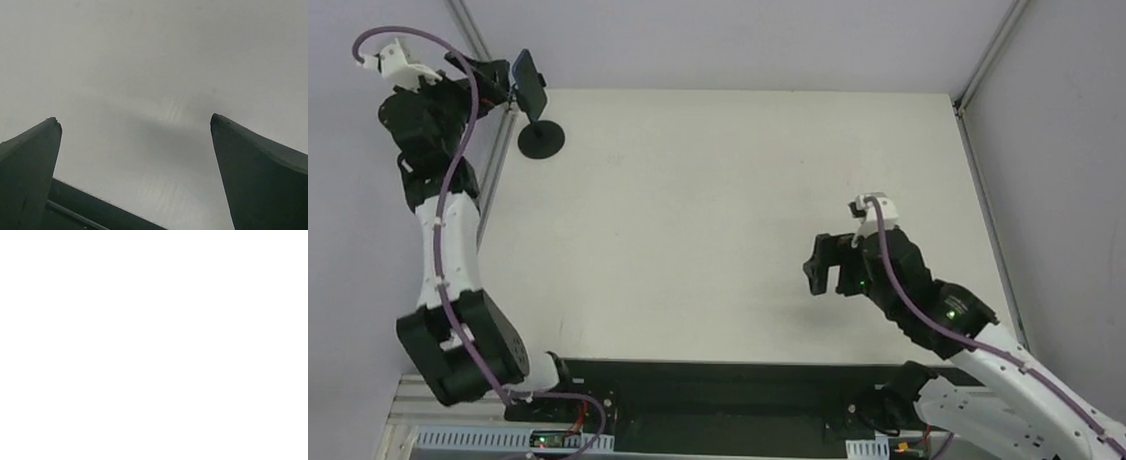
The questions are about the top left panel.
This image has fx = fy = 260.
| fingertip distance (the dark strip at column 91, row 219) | 22.1 cm |
